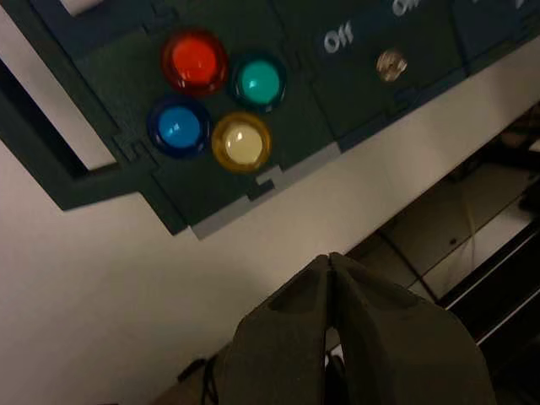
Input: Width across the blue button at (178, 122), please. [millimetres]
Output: Around 20 millimetres, I'd say.
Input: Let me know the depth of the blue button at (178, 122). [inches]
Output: It's about 7.1 inches away.
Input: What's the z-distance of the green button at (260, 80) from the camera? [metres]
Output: Looks like 0.183 metres.
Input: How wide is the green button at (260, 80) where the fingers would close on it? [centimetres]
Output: Just about 2.1 centimetres.
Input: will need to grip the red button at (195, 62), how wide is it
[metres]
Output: My estimate is 0.030 metres.
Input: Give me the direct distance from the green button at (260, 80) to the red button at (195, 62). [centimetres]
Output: Approximately 3.2 centimetres.
